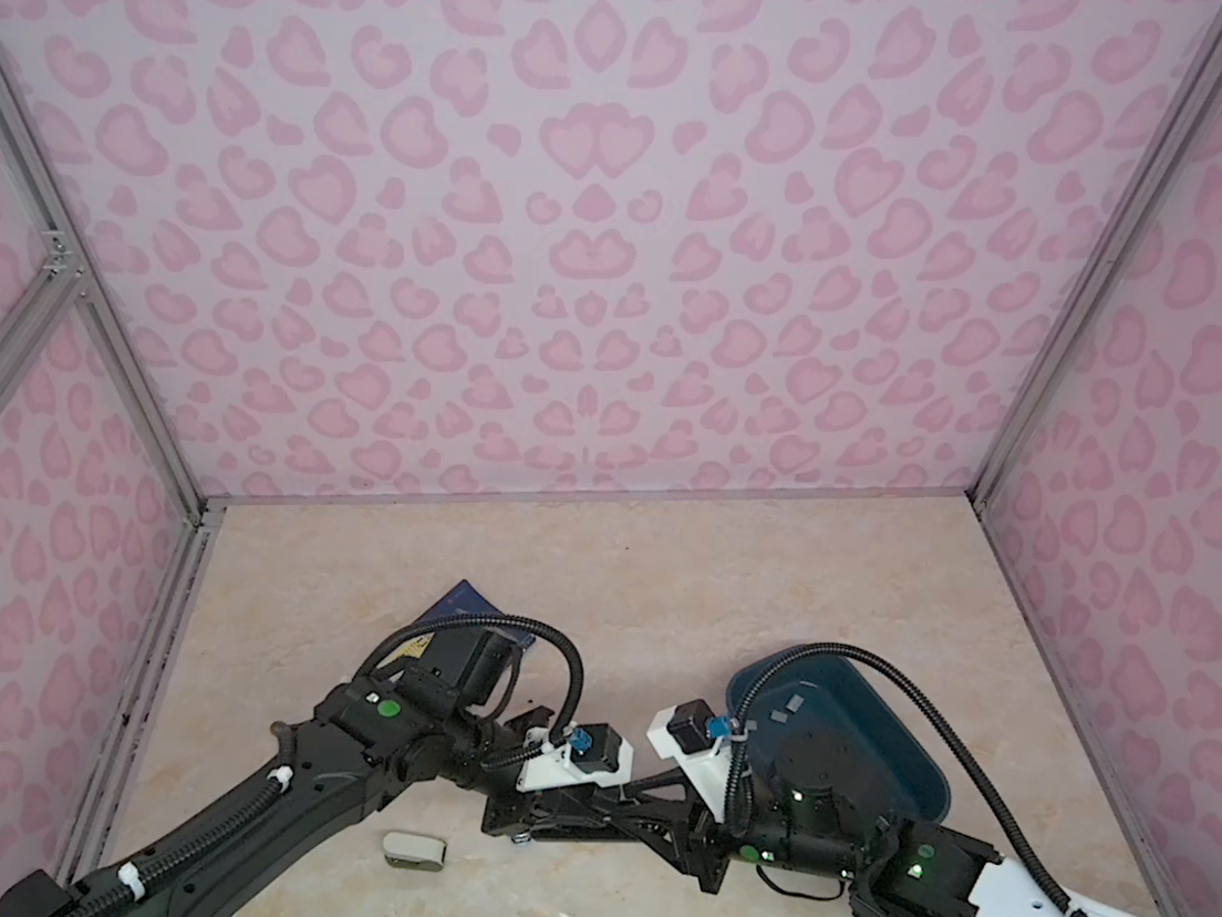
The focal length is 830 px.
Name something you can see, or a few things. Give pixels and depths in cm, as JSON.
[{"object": "aluminium diagonal frame bar", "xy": [32, 313], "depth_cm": 86.8}]
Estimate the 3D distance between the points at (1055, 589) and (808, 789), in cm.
75.4
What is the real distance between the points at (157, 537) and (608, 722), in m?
0.852
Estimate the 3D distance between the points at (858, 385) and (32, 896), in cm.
106.5
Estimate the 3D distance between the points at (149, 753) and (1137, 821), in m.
1.161
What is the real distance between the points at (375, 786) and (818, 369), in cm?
84.3
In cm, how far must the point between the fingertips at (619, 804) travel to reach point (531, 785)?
10.8
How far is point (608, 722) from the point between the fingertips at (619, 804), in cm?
14.1
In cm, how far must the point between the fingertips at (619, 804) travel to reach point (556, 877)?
20.1
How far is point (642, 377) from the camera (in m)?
1.116
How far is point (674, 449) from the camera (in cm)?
120.1
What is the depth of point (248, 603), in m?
1.128
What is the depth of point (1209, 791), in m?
0.872
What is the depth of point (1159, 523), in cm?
93.4
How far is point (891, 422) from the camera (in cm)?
117.0
